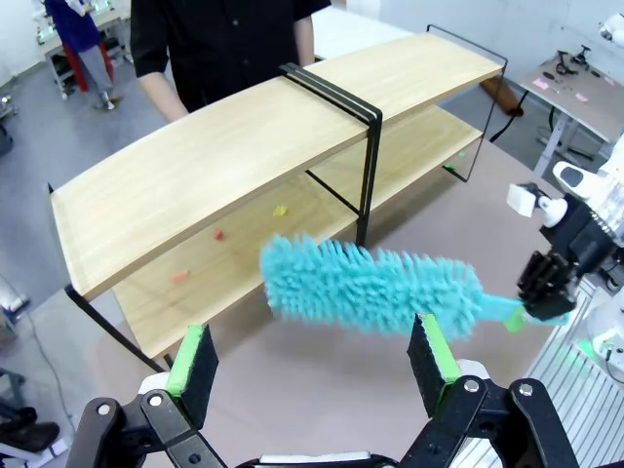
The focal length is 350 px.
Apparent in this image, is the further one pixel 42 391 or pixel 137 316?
pixel 42 391

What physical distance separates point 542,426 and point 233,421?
560 millimetres

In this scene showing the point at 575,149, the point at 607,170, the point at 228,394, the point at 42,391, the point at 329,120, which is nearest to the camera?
the point at 607,170

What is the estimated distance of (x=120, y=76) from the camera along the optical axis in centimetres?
289.7

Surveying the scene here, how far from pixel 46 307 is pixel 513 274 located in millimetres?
1986

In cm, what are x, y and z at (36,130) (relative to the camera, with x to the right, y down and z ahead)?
(-256.3, -101.5, 246.9)

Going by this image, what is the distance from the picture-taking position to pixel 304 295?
430 mm

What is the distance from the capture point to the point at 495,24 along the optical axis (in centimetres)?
255.7

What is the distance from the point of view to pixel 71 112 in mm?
2565

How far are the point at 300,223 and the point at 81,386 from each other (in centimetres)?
134.9

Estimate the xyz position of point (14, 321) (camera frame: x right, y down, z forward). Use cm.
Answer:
(-160.3, 44.2, 138.1)

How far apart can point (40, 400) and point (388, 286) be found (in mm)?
1672

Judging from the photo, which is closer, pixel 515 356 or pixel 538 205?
pixel 538 205

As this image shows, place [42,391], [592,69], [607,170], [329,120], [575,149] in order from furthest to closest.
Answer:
[575,149]
[592,69]
[42,391]
[329,120]
[607,170]

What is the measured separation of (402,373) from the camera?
1.887 ft

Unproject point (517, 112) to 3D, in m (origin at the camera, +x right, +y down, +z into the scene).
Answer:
(1.603, -0.987, 2.316)

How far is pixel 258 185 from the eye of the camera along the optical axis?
377 mm

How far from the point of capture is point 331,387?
56.6 centimetres

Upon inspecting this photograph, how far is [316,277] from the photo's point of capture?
419mm

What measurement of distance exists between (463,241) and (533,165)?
5.980 ft

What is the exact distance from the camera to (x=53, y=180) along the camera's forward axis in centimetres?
201.5

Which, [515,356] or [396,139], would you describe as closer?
[515,356]

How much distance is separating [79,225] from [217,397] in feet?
1.212
